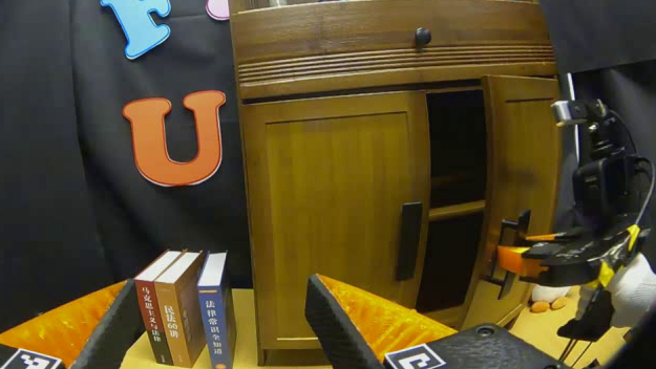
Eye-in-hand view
1. How far would I have to move to get from the dark vertical handle near column 406, row 240 to the brown wooden shoe cabinet near column 388, row 38 in a straight line?
33.3 centimetres
2. So how far away from us is the brown wooden shoe cabinet near column 388, row 38 in this picture?
43.9 centimetres
3. Which one is less deep in the scene, the spot at column 82, row 170 or the dark vertical handle near column 406, row 240?
the dark vertical handle near column 406, row 240
4. How far is it from the spot at column 82, row 170 over to the spot at column 335, row 213?
75.1 centimetres
5. Find the depth of the spot at column 389, row 320.
11.9 centimetres
6. When you look at this picture and think about how far things are from the camera, which would you say is nearer, the spot at column 126, row 42 or the spot at column 39, row 267?
the spot at column 39, row 267
7. how far between the spot at column 397, row 95 and the spot at column 126, row 42
81.8 centimetres
8. What's the z-distance of the spot at column 397, row 95 from the camera?
45.9 centimetres
